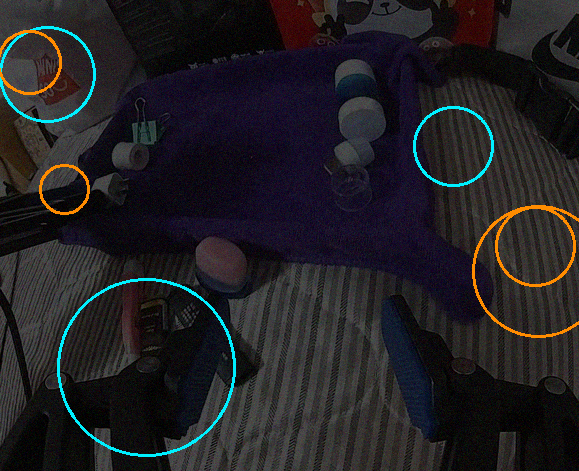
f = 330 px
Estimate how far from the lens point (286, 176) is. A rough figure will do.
0.25 m

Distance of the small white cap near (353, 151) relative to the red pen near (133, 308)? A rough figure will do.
0.19 m

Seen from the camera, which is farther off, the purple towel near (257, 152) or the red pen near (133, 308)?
The purple towel

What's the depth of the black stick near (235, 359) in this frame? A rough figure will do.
0.18 m

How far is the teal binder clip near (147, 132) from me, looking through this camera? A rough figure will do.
0.32 m

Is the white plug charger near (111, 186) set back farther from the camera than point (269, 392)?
Yes

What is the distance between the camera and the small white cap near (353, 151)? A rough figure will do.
0.22 m

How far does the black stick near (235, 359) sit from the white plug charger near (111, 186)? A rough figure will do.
0.21 m

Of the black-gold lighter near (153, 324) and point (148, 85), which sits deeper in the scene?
Point (148, 85)

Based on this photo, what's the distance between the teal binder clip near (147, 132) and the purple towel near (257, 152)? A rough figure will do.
0.14 m

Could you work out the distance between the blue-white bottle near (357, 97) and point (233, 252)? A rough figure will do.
0.14 m

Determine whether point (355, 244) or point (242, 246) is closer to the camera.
Point (355, 244)

